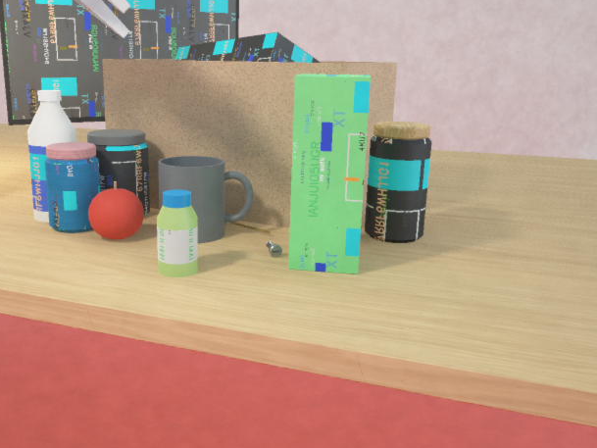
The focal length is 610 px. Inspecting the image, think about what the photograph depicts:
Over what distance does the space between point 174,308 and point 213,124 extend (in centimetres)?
35.9

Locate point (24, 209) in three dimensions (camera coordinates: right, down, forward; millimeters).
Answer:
(-412, -22, 886)

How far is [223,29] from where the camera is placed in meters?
1.481

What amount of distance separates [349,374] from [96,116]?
1048mm

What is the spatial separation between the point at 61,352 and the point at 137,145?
4.037 ft

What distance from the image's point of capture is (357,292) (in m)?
0.620

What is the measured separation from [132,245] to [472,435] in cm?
113.3

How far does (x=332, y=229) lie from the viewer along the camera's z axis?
0.660 m

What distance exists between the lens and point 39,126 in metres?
0.793

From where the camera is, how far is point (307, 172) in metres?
0.646

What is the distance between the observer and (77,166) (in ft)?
2.471

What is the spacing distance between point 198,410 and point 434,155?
87.8 cm

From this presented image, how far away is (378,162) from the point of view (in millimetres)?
770

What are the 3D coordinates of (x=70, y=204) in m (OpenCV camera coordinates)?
(-0.293, -0.025, 0.762)

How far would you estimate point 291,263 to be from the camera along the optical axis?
2.214ft

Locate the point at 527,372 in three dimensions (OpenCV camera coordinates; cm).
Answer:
(17.2, 11.2, 47.9)

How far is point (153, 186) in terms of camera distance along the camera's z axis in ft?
2.985
